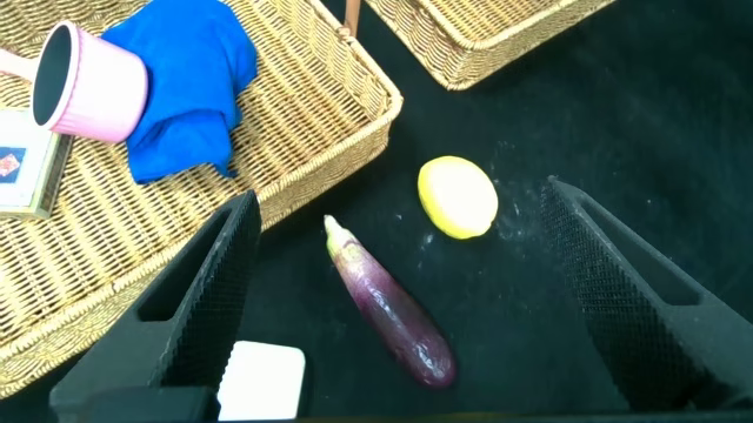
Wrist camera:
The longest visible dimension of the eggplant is 169 millimeters.
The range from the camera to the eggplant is 303 millimeters.
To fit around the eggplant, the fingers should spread 38 millimeters.
